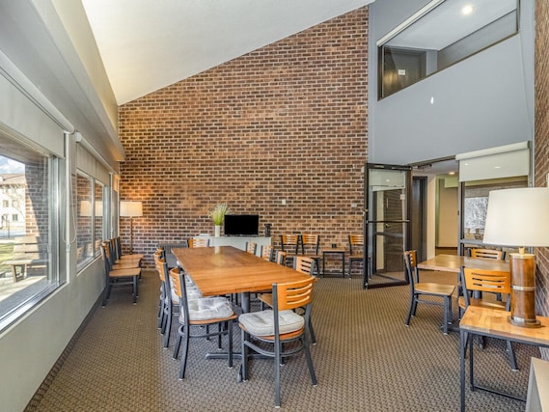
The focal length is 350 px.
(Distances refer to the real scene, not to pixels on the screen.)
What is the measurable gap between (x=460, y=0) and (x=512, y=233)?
4.70 meters

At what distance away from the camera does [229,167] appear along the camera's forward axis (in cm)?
746

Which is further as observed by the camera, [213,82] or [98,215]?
[213,82]

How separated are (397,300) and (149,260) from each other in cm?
508

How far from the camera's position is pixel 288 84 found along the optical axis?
731 cm

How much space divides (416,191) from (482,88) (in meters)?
3.93

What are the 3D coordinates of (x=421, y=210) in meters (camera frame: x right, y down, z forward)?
(3.52, 0.12, 8.38)

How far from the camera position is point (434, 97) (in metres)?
5.54

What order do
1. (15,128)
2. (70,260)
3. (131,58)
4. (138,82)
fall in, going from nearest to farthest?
(15,128)
(70,260)
(131,58)
(138,82)

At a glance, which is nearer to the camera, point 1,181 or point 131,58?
point 1,181

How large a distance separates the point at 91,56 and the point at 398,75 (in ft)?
16.4

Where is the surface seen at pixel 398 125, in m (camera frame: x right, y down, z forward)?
(2.26, -1.45, 6.34)

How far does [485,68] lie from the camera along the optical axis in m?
4.64

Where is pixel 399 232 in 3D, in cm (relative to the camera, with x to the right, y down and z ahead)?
(235, 49, 655)

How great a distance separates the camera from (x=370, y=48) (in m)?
6.97

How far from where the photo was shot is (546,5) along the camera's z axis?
9.92ft

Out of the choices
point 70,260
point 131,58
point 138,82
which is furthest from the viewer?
point 138,82

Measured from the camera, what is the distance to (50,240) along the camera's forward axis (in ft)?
11.4

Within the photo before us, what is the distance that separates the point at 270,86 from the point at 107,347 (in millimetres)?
5716

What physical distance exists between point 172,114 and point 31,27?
5521 millimetres

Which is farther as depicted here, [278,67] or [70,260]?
[278,67]

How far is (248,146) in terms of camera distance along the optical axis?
7.42 meters

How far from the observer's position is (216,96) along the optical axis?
7449mm
